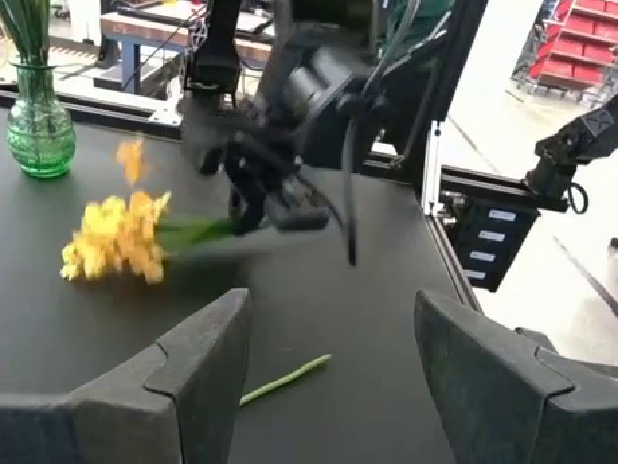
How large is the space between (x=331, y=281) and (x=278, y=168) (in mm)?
151

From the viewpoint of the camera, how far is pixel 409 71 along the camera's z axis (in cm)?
66.6

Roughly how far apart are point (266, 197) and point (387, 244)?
234 millimetres

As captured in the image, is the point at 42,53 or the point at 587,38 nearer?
the point at 42,53

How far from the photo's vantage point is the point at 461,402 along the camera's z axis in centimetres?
8.3

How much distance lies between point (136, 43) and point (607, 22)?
5.255m

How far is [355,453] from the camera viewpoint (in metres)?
0.308

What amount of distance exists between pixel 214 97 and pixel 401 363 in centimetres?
47.1

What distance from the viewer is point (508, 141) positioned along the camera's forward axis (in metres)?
3.810

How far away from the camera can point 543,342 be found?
0.365 m

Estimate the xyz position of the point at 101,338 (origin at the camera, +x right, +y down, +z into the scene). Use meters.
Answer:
(-0.168, 0.086, 0.346)

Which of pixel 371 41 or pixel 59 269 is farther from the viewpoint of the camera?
pixel 59 269

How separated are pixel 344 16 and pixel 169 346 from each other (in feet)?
1.075

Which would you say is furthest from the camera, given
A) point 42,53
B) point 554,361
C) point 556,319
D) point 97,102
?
point 556,319

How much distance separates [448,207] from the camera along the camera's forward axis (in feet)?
2.495

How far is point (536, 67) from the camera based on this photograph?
16.795 ft

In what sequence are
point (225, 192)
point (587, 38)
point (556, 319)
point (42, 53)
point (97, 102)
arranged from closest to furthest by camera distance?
point (42, 53), point (225, 192), point (97, 102), point (556, 319), point (587, 38)

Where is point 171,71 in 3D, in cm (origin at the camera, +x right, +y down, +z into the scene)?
(-71.4, -82.6, 223.5)

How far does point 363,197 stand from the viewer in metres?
0.680

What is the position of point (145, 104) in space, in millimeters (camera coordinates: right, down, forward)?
(-310, -242, 818)

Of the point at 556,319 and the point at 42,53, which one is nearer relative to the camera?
the point at 42,53

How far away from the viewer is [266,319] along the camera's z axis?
1.328 ft

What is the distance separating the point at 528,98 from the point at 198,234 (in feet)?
18.945
